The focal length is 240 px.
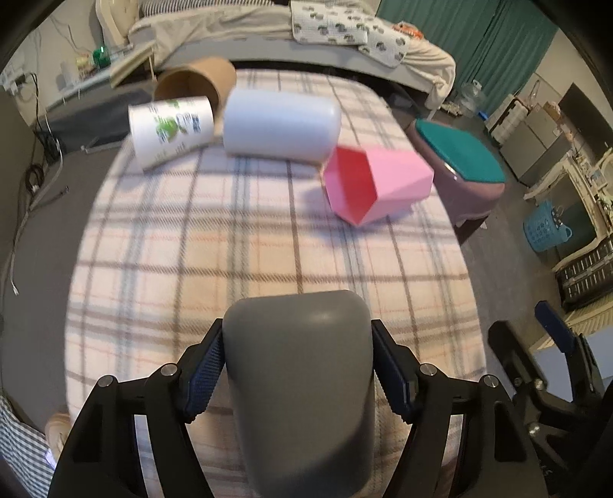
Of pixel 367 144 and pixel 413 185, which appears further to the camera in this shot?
pixel 367 144

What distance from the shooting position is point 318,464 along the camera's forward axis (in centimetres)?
6.9

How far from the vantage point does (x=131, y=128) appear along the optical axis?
14.3 cm

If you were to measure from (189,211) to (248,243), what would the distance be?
2.45 inches

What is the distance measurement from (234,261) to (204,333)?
0.06 m

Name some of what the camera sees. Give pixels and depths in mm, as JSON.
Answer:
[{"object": "grey cup", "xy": [299, 375], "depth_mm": 80}, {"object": "plaid-covered table", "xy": [215, 244], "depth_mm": 179}]

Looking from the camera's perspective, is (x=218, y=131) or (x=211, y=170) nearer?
(x=211, y=170)

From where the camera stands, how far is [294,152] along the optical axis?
204 mm

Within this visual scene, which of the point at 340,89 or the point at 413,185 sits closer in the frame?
the point at 413,185

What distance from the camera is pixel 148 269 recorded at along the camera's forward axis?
16.1 cm

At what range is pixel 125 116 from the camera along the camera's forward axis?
441mm

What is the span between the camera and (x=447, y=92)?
1002 mm

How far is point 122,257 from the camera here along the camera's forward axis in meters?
0.16

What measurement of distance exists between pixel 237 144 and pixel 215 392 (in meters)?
0.20

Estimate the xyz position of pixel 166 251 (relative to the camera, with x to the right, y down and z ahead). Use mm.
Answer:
(-106, -9, 170)

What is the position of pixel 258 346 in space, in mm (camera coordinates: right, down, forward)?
(-15, 32, 84)

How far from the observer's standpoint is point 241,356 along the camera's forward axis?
8.5 centimetres

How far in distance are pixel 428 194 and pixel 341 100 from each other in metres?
0.23
